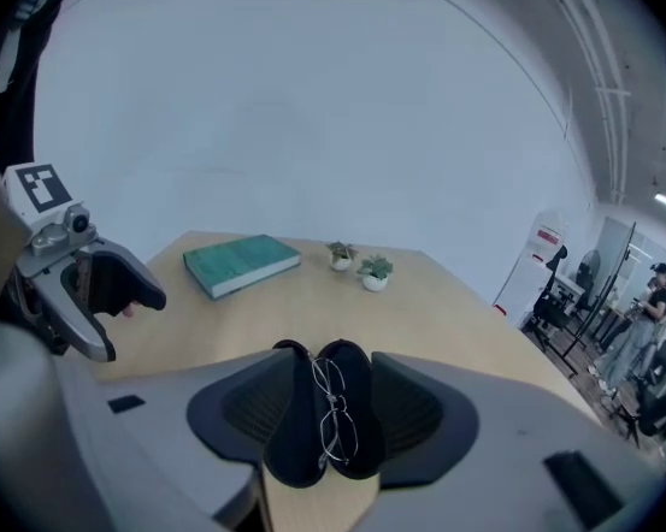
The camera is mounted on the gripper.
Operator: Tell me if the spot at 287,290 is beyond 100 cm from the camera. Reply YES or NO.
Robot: NO
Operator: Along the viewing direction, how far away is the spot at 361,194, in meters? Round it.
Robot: 0.72 m
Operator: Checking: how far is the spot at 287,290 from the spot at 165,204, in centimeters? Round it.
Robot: 66 cm
